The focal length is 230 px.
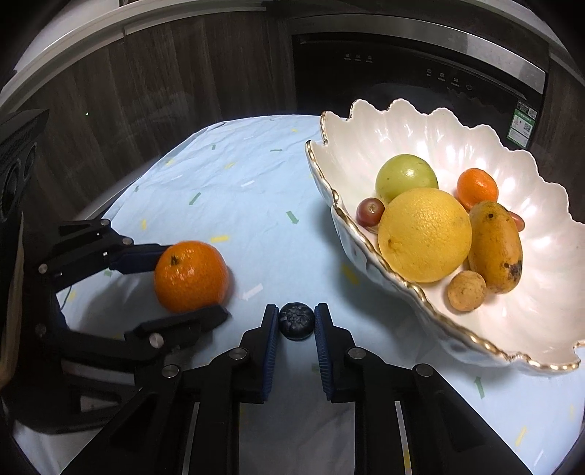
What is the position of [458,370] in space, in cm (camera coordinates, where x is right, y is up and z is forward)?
(9.6, -7.1, 9.4)

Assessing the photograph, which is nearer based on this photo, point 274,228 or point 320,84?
point 274,228

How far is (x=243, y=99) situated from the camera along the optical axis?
0.479 meters

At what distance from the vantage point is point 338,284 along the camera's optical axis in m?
0.140

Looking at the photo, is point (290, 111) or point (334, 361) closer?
point (334, 361)

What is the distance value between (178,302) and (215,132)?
29.3 centimetres

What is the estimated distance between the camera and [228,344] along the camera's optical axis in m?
0.119

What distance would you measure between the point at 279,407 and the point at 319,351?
0.129 ft

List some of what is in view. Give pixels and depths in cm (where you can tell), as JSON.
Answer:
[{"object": "mango", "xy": [495, 247]}, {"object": "green apple", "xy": [406, 175], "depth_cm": 13.2}, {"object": "small dark blueberry", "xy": [296, 322], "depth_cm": 11.4}, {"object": "small mandarin", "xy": [477, 186], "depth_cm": 14.4}, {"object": "white scalloped bowl", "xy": [366, 252], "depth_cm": 7.5}]

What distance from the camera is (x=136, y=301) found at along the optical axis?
134 millimetres

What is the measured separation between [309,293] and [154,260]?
0.334 feet

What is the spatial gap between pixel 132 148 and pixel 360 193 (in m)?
0.475

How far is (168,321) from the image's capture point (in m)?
0.093

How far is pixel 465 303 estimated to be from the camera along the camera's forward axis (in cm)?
9.8

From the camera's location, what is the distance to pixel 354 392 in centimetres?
6.5

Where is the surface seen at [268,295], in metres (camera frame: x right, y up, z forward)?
(-0.017, -0.027, 0.137)

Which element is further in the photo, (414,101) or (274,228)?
(414,101)

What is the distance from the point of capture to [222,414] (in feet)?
0.161
